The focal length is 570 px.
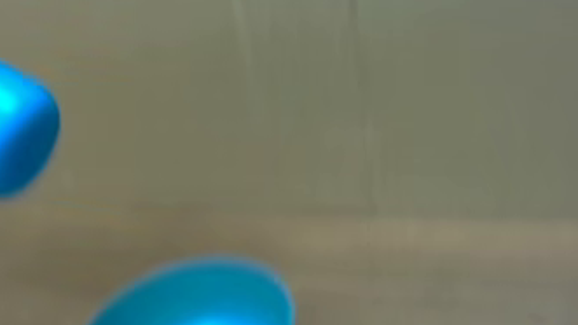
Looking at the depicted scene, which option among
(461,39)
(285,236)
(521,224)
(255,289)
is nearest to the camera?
(255,289)

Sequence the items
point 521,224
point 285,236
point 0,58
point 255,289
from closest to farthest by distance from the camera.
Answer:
1. point 255,289
2. point 521,224
3. point 285,236
4. point 0,58

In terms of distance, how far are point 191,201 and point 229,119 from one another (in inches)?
5.92

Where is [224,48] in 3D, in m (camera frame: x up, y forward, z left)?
(0.140, 0.693, 0.080)

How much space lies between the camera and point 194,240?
74.2cm

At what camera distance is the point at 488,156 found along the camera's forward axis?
0.644 m

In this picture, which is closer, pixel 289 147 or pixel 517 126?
pixel 517 126

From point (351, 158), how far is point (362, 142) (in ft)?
0.083

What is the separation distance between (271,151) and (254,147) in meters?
0.024

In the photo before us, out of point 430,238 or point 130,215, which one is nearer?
point 430,238

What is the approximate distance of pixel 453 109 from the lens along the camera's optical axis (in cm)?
63.6

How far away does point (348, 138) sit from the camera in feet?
2.264

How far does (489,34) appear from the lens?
591mm

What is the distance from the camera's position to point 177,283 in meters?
0.491

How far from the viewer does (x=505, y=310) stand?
53.7 cm

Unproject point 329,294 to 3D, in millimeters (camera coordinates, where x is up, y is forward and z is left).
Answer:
(-138, 596, -41)

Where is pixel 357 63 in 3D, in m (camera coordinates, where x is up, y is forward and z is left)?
(0.111, 0.648, -0.075)

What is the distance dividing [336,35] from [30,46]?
45.0cm

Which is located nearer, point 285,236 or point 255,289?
point 255,289

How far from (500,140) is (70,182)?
2.058ft

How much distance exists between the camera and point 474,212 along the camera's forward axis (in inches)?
26.66

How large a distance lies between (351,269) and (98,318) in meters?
0.287

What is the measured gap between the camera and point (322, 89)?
0.675 m
